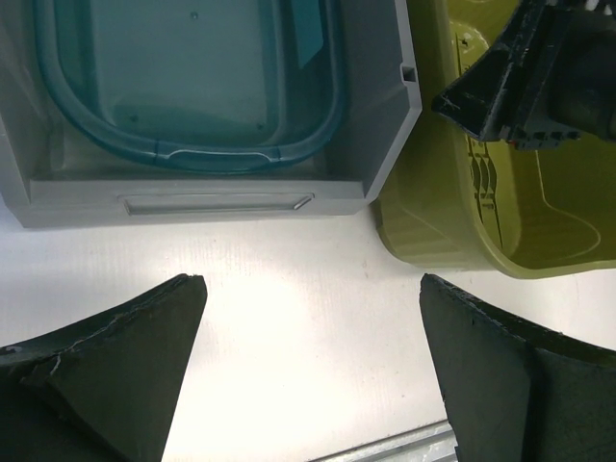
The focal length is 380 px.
Quick one: lateral offset from the jaws to the grey container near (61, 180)? Reply in plain English.
Answer:
Something like 17.5 cm to the left.
Does the TCP fall short of the grey container after 5.8 cm along its heading?
Answer:
Yes
